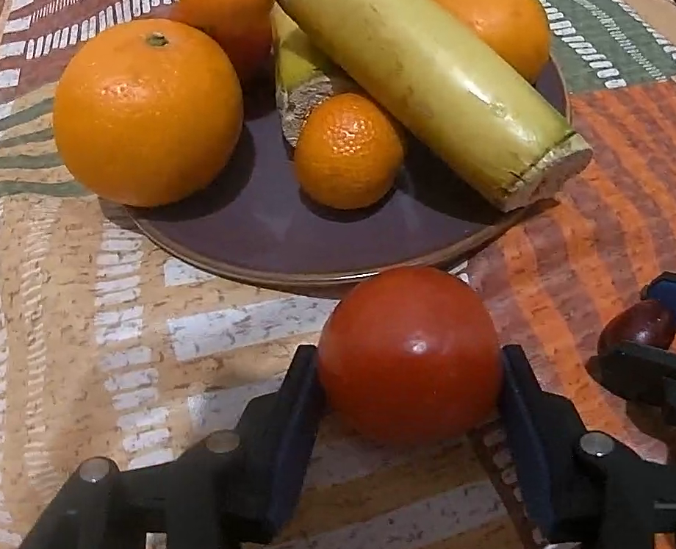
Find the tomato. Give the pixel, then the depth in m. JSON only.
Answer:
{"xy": [410, 354], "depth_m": 0.094}

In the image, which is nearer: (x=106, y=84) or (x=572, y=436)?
(x=572, y=436)

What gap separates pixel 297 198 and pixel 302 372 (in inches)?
2.78

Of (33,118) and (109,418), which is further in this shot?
(33,118)

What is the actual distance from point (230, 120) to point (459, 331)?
94 millimetres

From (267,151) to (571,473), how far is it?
14.7 centimetres

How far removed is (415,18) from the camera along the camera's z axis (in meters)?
0.112

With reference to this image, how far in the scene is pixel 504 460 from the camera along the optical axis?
11.3 centimetres

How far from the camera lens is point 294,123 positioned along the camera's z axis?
0.488ft

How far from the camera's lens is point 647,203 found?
0.140 m

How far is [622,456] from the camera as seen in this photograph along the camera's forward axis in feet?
0.215

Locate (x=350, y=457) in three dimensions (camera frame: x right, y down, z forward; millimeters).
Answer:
(2, 50, 117)

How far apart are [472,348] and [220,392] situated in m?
0.074

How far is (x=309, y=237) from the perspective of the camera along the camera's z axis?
0.145 m

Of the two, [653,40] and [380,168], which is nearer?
[380,168]

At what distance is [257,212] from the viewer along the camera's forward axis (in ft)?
0.502

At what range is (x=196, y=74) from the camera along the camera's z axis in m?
0.121

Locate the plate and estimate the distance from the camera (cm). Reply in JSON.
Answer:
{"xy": [339, 275], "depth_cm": 12.8}

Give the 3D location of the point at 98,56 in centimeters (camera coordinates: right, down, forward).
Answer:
(-7.6, -6.3, 11.3)
